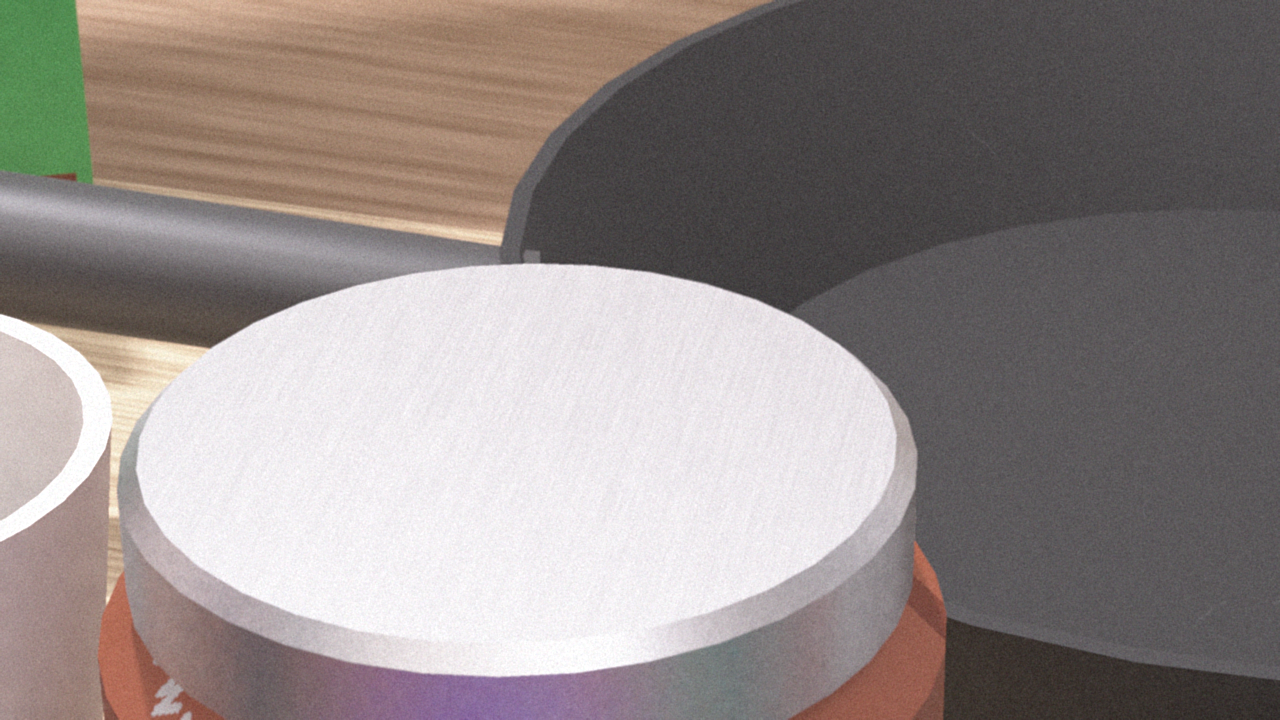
The distance between the lens and the point at 198,401 is 34 cm.
The distance from the camera to the point at 947,538 is 53 cm.
In this image, the depth of the point at 162,382 is roughly 58 cm.
Looking at the point at 1079,102 and the point at 367,617, the camera sits closer to the point at 367,617.
